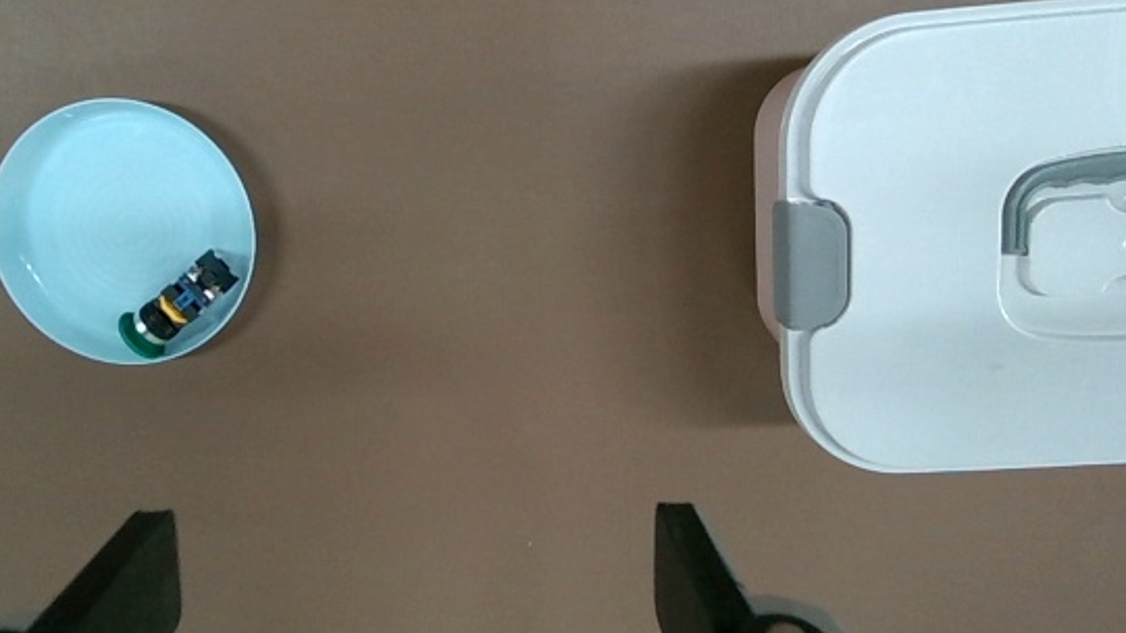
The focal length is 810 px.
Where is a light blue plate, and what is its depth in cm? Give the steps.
Pixel: (113, 194)
Opposite edges: (121, 100), (121, 363)
Apparent span = 363 - 100 = 263 px
Physical span: about 18.3 cm
Depth = focal length * physical span / apparent span = 810 * 18.3 / 263 = 56.4 cm
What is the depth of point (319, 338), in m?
0.58
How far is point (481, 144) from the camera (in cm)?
54.9
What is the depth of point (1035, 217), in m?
0.40
